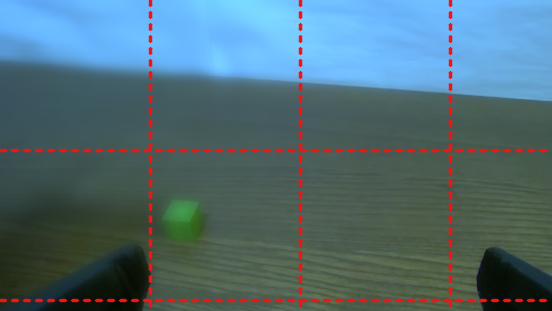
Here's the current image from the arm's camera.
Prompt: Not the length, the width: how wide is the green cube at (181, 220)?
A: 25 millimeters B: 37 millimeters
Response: B

